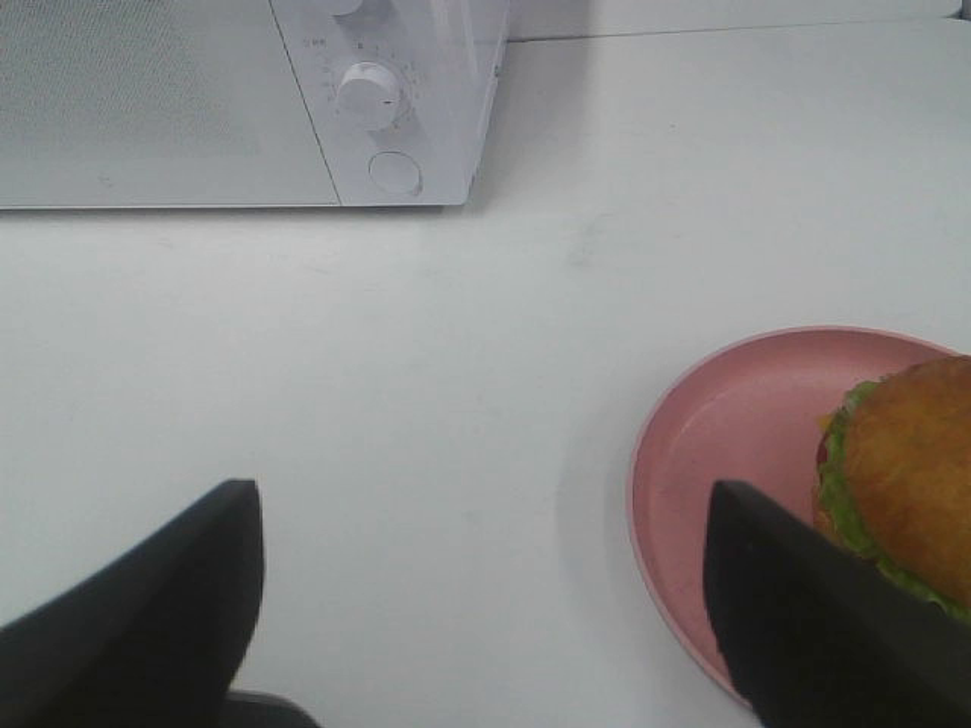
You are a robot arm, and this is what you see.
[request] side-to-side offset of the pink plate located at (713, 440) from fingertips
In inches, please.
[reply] right by 4.8 inches
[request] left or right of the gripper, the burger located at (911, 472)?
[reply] right
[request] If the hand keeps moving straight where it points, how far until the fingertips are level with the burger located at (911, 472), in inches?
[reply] about 5.4 inches
